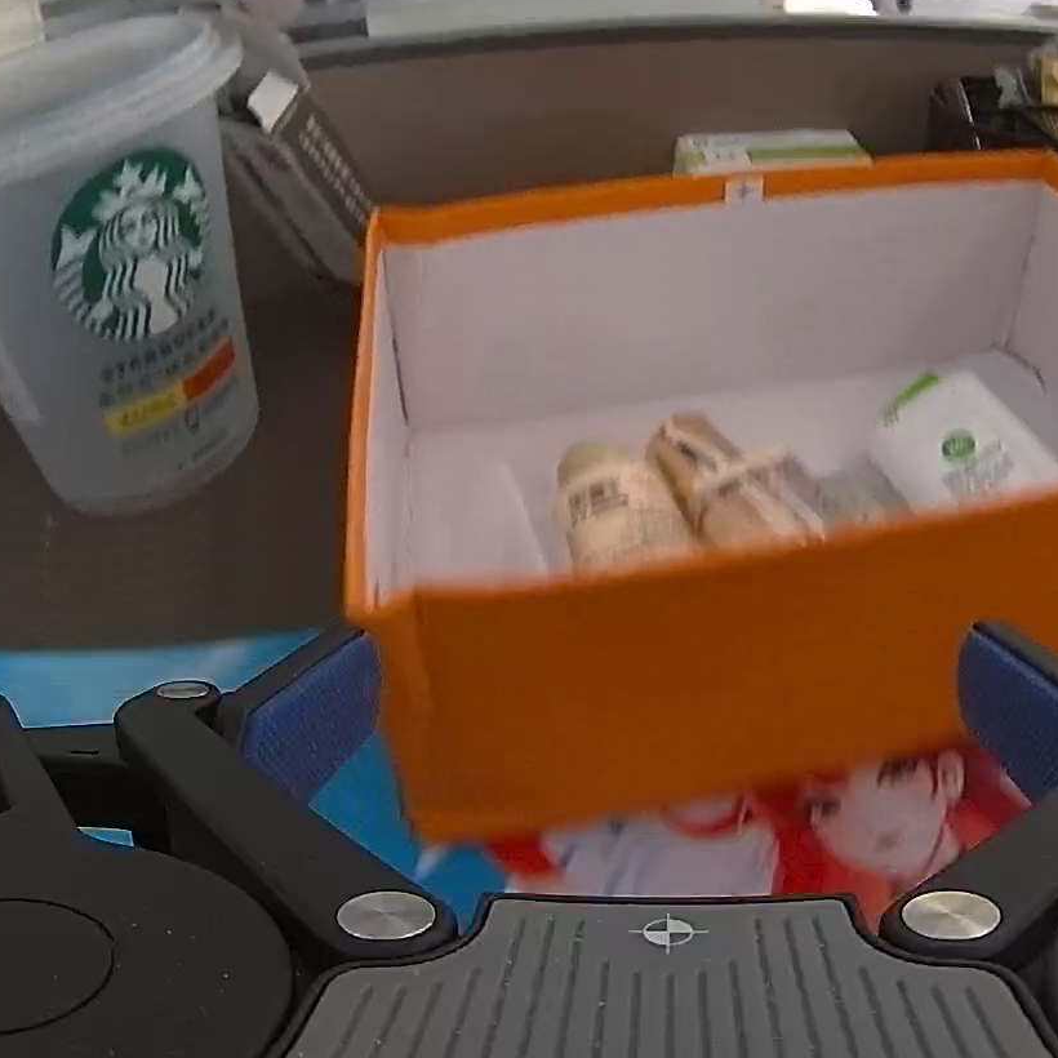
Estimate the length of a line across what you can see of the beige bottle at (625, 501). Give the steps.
Actual size ≈ 3.8 cm
Edges: (556, 520), (670, 489)
Size in the image = sqrt((670 - 556)^2 + (520 - 489)^2) = 118 px
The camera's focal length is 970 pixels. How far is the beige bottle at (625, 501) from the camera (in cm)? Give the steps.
Depth = focal length * actual size / size in the image = 970 * 3.8 / 118 = 31.2 cm
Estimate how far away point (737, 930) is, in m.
0.06
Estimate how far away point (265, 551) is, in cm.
34.4
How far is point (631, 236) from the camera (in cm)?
36.5
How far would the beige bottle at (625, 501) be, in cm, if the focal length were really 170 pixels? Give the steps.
Depth = focal length * actual size / size in the image = 170 * 3.8 / 118 = 5.5 cm
